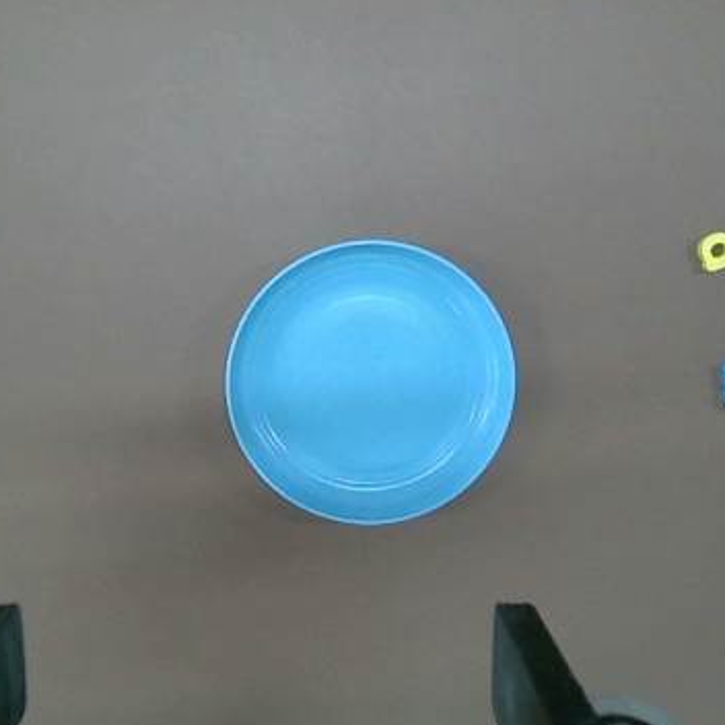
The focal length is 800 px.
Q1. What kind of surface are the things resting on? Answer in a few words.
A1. A plain grey-brown surface

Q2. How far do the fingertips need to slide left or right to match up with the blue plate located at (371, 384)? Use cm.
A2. right by 5.2 cm

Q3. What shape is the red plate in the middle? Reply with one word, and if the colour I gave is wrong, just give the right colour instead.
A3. Blue

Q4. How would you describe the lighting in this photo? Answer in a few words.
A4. Dim and fairly even

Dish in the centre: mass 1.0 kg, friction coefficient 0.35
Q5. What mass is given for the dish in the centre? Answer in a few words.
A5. 1.0 kg

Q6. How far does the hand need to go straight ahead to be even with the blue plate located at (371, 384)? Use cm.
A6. 39.6 cm

